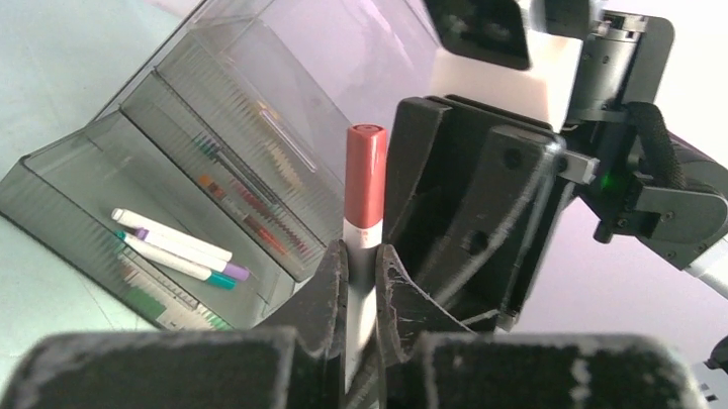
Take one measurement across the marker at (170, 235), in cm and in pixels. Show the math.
Actual size ~ 11.8 cm
Edges: (112, 212), (229, 260)
Size in pixels = sqrt((229 - 112)**2 + (260 - 212)**2) = 126 px
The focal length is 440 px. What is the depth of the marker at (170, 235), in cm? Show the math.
Distance from the camera = focal length * actual size / size in pixels = 440 * 11.8 / 126 = 41.2 cm
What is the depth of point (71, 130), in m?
0.402
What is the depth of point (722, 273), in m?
0.261
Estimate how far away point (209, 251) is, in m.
0.431
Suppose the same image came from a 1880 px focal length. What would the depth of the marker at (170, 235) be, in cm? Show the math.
Distance from the camera = focal length * actual size / size in pixels = 1880 * 11.8 / 126 = 176.1 cm
